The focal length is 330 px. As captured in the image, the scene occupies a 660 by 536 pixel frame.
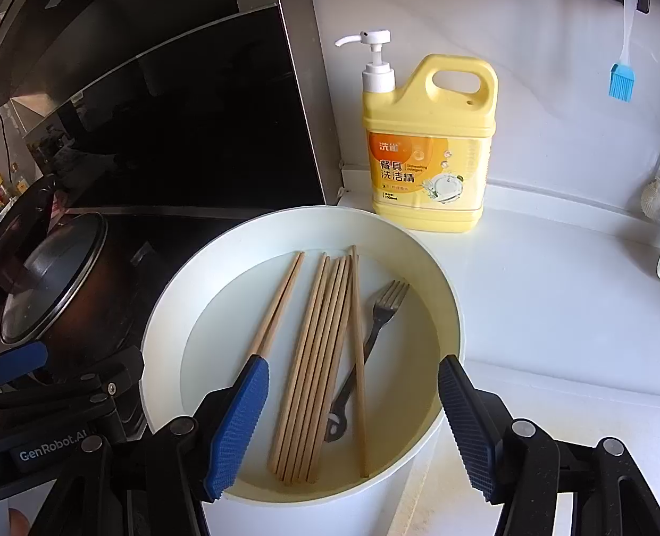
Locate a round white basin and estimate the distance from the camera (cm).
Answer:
[453, 307], 24.4 cm

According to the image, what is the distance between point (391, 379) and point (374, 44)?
31.2cm

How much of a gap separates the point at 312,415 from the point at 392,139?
0.899 feet

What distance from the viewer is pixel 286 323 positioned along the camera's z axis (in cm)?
32.5

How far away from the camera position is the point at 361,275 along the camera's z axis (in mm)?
344

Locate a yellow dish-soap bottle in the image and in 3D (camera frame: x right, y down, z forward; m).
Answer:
[429,148], at (0.099, -0.123, 0.308)

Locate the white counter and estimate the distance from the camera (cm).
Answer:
(591, 296), 29.4 cm

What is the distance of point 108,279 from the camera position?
0.279 m

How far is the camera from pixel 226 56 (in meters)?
0.301

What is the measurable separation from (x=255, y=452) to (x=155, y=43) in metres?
0.475

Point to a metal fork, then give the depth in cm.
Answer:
(370, 334), 29.8 cm

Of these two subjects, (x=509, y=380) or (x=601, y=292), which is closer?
(x=509, y=380)

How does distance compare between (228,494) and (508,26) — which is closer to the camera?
(228,494)

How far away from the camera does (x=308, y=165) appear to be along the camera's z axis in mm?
393

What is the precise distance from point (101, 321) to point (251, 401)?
0.880 feet

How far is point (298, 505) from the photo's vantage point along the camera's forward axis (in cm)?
16.2

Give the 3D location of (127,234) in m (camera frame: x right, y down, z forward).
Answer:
(-0.403, -0.072, 0.560)

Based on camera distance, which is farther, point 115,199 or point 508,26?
point 115,199

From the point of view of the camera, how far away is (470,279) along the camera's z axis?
344mm

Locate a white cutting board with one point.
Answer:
[657,447]

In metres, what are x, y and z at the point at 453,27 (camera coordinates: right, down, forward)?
(0.129, -0.268, 0.271)

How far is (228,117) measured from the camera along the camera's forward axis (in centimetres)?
36.9
